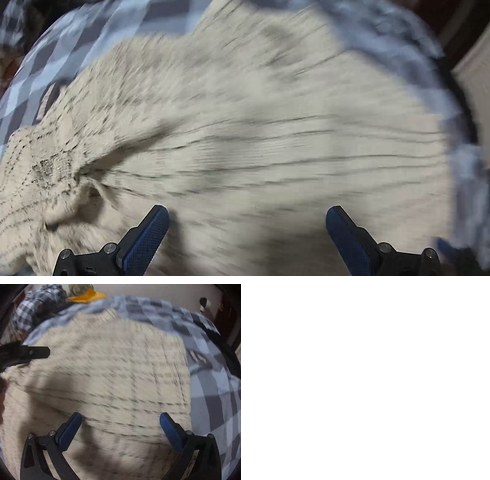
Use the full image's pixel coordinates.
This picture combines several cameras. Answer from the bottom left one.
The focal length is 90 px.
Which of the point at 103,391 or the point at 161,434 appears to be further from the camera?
the point at 103,391

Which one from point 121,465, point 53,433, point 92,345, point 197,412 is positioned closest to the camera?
point 53,433

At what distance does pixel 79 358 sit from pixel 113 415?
5.35 inches

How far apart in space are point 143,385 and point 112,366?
0.204ft

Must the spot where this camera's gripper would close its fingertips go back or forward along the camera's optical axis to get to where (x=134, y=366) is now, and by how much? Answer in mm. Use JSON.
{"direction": "forward", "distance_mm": 28}

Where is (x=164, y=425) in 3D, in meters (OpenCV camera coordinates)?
(0.052, 0.047, 0.095)

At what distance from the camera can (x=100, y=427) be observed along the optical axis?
0.12m

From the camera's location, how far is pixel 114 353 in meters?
0.17

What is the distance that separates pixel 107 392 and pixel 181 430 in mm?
113

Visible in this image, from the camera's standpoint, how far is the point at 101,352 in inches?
6.90

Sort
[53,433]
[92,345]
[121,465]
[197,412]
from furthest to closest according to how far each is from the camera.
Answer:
[92,345], [197,412], [121,465], [53,433]

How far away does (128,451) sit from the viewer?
102 millimetres

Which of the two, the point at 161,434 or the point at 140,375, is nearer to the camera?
the point at 161,434

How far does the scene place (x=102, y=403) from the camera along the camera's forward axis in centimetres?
13.7

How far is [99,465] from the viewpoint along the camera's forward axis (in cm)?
9.2

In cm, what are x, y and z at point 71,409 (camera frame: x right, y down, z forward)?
(-8.0, 3.8, 13.3)

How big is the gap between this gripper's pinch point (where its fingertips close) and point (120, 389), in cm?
3.5

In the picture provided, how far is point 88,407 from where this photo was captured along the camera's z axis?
5.32 inches

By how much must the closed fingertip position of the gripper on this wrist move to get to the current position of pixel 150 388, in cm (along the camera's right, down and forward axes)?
(4.5, -3.4, 0.8)

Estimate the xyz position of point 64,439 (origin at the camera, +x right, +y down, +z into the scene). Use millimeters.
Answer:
(-51, 48, 63)

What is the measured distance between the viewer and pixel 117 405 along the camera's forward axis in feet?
0.44

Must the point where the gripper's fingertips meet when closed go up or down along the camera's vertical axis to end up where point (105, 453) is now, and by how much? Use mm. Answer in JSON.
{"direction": "down", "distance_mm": 54}

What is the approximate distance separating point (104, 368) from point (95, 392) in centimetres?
4.6

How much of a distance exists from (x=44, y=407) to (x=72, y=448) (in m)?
0.10

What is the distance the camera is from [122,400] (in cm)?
13.5

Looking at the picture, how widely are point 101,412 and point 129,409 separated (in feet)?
0.14

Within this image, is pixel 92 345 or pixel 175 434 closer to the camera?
pixel 175 434
